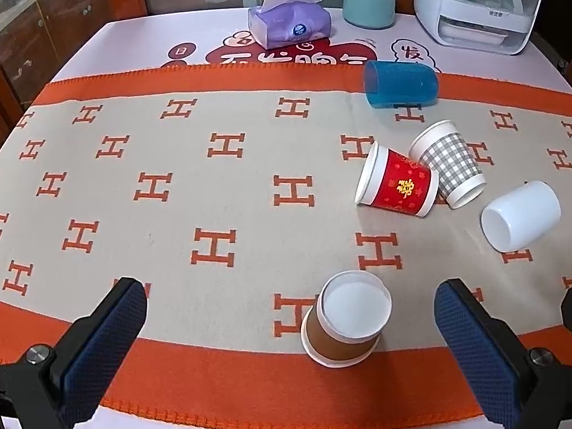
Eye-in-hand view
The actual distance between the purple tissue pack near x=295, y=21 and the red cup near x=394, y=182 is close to 392 millimetres.
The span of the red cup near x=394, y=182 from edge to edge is 57 millimetres.
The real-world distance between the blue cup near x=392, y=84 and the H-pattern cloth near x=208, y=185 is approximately 282 millimetres.
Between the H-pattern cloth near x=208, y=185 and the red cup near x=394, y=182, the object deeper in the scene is the H-pattern cloth.
